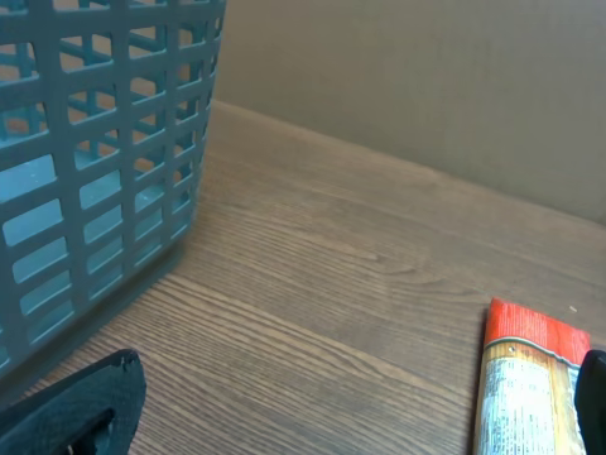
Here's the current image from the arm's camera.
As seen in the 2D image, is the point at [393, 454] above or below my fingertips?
below
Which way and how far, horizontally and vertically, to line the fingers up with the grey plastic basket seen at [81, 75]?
left: 11.3 cm and up: 5.5 cm
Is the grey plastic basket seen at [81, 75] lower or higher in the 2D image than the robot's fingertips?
higher
